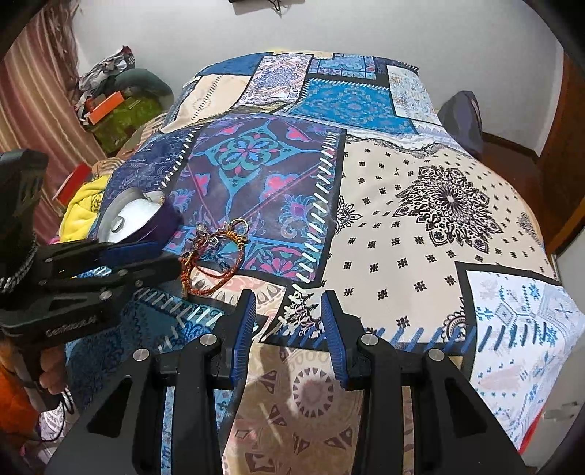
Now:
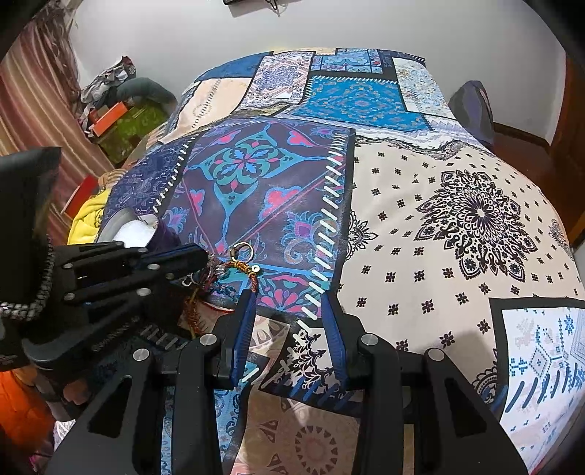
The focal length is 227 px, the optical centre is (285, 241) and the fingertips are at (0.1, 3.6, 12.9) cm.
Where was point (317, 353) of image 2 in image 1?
[311, 306]
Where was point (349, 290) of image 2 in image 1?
[337, 257]
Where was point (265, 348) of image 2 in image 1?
[264, 308]
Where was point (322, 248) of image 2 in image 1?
[314, 225]
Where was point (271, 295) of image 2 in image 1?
[270, 263]
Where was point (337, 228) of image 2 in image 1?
[327, 209]
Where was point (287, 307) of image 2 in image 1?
[284, 273]
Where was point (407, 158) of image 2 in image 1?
[391, 155]
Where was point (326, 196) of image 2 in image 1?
[319, 183]
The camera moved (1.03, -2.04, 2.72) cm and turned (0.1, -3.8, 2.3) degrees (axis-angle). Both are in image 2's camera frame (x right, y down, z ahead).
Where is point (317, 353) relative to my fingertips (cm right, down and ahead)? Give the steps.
In image 1: (311, 306)
Lens distortion: too large to triangulate
Estimated depth ~ 11.5 cm
Right of the camera ~ 1.8 cm
Down from the camera ~ 6.2 cm
From the fingertips = (right, down, depth) - fingertips = (1.8, 6.2, 11.5) - (0.1, 3.6, 12.9) = (1.7, 2.6, -1.4) cm
Is that point where the fingertips would close? no
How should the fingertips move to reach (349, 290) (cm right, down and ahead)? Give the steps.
In image 1: (337, 257)
Lens distortion: small
With the camera's turn undone = (337, 257) rotated by (-0.1, 3.8, -2.3) degrees = (354, 255)
Parallax in y = 255 - 290 = -35 px
Pixels from centre = 255 - 241 = 14 px
Depth = (focal length * move down - pixels from centre * move ahead) / parallax = (227 * (-2.04) - 14 * 2.72) / (-35) = (-463.08 - 38.08) / (-35) = -501.16 / (-35) = 14.3 cm
Right of the camera ~ 4.2 cm
Down from the camera ~ 3.2 cm
From the fingertips = (right, down, depth) - fingertips = (4.2, 3.2, 14.3) - (0.1, 3.6, 12.9) = (4.1, -0.4, 1.4) cm
Is that point where the fingertips would close? maybe
